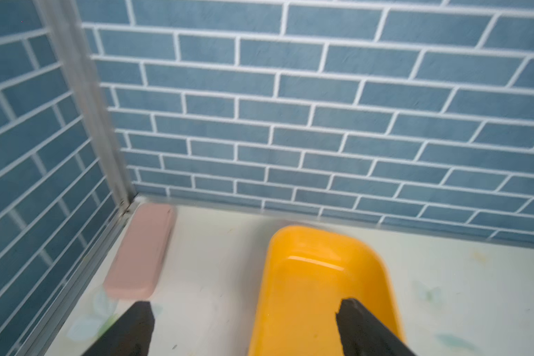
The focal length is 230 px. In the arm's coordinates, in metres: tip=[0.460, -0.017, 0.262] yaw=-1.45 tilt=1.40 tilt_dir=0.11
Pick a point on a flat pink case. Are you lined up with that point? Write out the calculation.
Flat pink case: at (140, 254)
Where the gripper would land, going straight down: below the picture
Offset right in the picture ≈ -0.153 m
Offset up in the picture ≈ 0.174 m
Picture right, in the arm's axes = (cos(yaw), sin(yaw)) = (cos(-1.45), sin(-1.45)) = (0.121, -0.993)
Picture up, in the arm's axes = (-sin(yaw), cos(yaw)) = (0.993, 0.121)
Move = offset right · picture right + offset up · picture up = -0.153 · (0.121, -0.993) + 0.174 · (0.993, 0.121) = (0.154, 0.173) m
Target = tip + move = (0.460, -0.017) + (0.154, 0.173) = (0.614, 0.156) m
Distance to move = √(0.154² + 0.173²) = 0.232 m
Lined up (within 0.02 m)? 0.232 ≥ 0.02, so no
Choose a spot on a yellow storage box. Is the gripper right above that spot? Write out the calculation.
Yellow storage box: at (316, 290)
Where the gripper would land, going straight down: below the picture
Offset right in the picture ≈ 0.122 m
Offset up in the picture ≈ 0.134 m
Picture right, in the arm's axes = (cos(yaw), sin(yaw)) = (cos(-1.45), sin(-1.45)) = (0.121, -0.993)
Picture up, in the arm's axes = (-sin(yaw), cos(yaw)) = (0.993, 0.121)
Move = offset right · picture right + offset up · picture up = 0.122 · (0.121, -0.993) + 0.134 · (0.993, 0.121) = (0.148, -0.105) m
Target = tip + move = (0.460, -0.017) + (0.148, -0.105) = (0.608, -0.122) m
Distance to move = √(0.148² + (-0.105)²) = 0.181 m
Lined up (within 0.02 m)? 0.181 ≥ 0.02, so no
